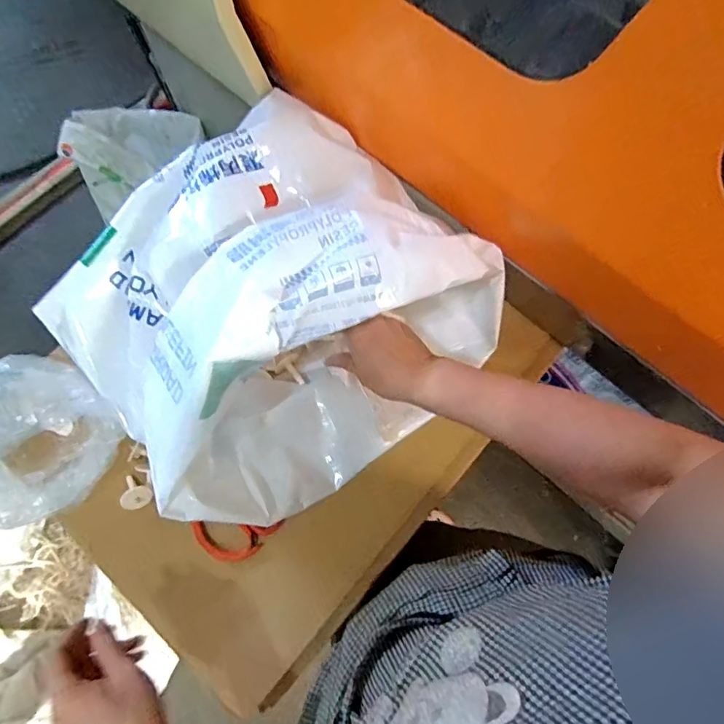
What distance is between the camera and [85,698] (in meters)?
0.357

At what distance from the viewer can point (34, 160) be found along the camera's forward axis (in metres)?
1.745

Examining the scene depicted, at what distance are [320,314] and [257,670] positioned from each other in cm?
38.0

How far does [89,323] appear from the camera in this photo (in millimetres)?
546

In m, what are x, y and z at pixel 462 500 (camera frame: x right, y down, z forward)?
(0.252, 0.345, 1.238)

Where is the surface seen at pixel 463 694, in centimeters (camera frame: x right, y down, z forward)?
(5.5, 18.0, 26.7)

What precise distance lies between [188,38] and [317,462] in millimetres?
558

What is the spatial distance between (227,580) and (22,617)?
35.00 inches

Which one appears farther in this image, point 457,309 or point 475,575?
point 457,309

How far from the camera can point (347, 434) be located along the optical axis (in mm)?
579

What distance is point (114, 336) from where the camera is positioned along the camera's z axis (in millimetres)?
551

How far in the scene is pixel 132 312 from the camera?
1.736 ft

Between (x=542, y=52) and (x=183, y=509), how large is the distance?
0.663m

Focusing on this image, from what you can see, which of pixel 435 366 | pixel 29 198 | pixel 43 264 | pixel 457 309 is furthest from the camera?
pixel 29 198

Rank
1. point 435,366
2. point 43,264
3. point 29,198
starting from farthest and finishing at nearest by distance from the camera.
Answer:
point 29,198, point 43,264, point 435,366

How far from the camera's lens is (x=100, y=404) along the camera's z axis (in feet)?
1.778

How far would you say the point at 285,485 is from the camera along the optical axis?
1.735ft

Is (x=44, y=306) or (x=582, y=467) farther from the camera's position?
(x=44, y=306)

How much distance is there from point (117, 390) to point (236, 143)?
0.299 metres

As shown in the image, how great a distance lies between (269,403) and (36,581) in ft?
3.118

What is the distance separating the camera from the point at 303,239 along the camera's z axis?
44.1cm

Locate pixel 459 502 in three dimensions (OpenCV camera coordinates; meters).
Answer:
(0.245, 0.352, 1.237)

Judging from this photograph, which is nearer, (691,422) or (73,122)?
(691,422)
